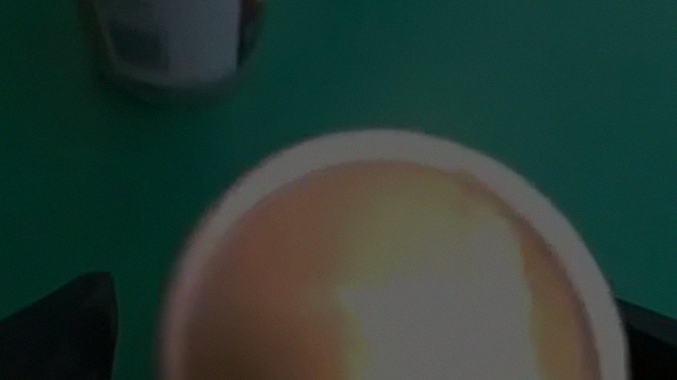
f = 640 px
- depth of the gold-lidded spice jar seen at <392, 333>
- The gold-lidded spice jar seen at <392, 333> is at a depth of 3 inches.
